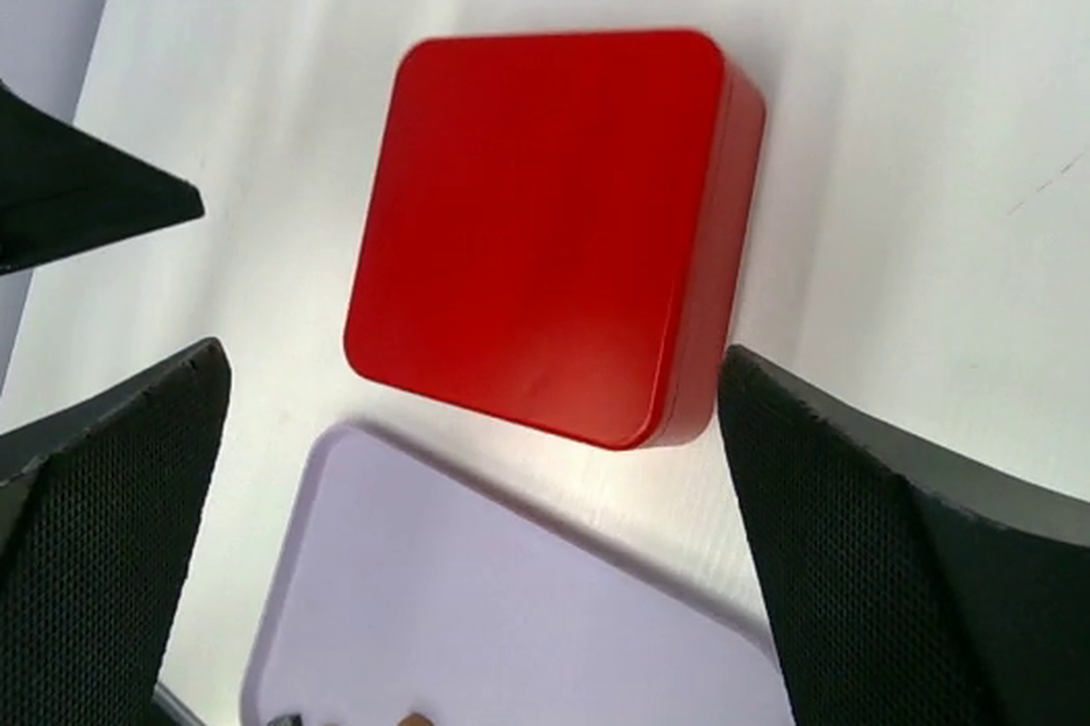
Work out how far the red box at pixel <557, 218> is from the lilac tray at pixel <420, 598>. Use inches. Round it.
Approximately 9 in.
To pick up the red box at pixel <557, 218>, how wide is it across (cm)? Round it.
I'd put it at 19 cm.
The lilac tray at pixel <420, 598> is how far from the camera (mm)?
The lilac tray at pixel <420, 598> sits about 454 mm away.
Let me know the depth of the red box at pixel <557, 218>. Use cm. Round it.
It's 37 cm away.
